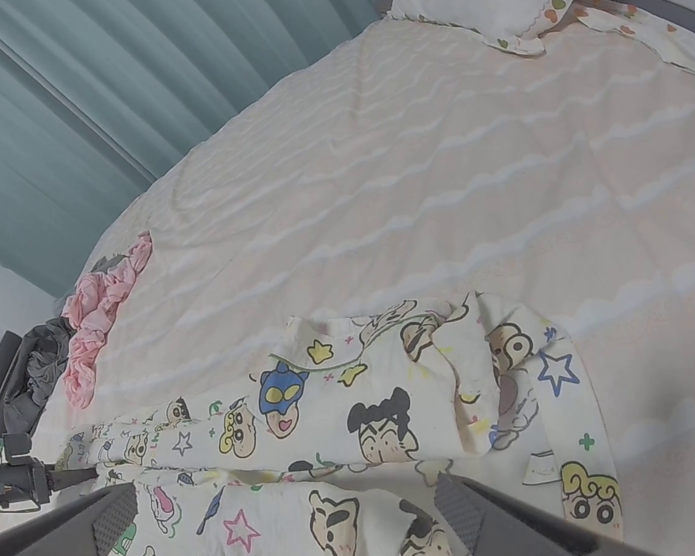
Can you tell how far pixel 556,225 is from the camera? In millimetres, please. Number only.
225

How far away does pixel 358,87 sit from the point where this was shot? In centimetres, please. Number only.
59.7

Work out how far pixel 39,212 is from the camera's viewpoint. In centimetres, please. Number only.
142.2

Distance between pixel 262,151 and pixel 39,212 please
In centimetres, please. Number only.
188.0

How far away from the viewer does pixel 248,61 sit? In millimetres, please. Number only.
1193

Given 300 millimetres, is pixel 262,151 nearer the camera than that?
no

